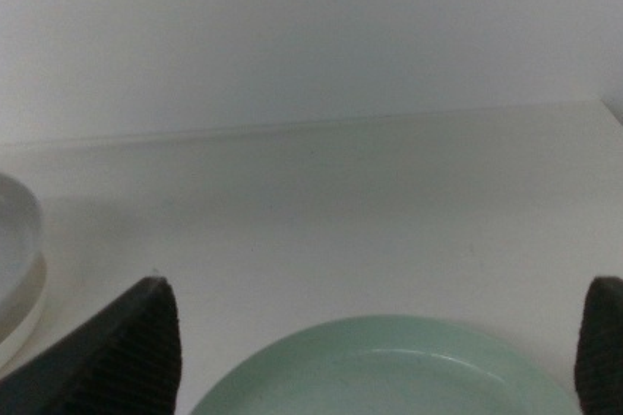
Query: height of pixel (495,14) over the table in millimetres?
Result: about 95 mm
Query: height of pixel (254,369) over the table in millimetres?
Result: about 16 mm
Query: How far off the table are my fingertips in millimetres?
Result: about 178 mm
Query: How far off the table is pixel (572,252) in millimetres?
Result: about 0 mm
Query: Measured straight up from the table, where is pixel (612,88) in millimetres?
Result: about 15 mm
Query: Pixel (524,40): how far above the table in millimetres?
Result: about 69 mm
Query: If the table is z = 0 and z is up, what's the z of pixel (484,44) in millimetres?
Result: about 69 mm
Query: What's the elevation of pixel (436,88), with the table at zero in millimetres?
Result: about 28 mm
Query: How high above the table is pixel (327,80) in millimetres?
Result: about 44 mm
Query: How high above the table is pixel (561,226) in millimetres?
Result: about 0 mm
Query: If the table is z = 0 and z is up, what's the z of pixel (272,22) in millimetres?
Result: about 105 mm
